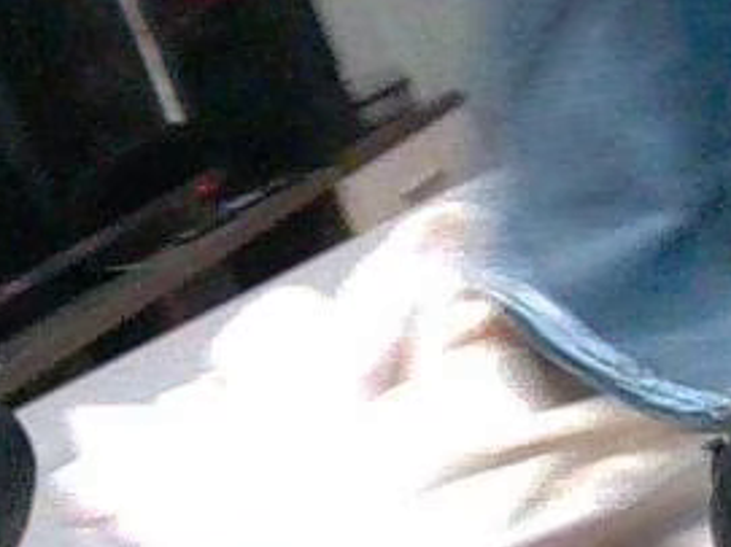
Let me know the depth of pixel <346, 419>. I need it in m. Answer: about 0.411 m
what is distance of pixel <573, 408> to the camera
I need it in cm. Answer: about 34.4 cm
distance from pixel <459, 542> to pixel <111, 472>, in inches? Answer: about 10.0 in
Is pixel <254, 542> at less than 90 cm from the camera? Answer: yes
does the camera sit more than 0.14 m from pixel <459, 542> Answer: yes
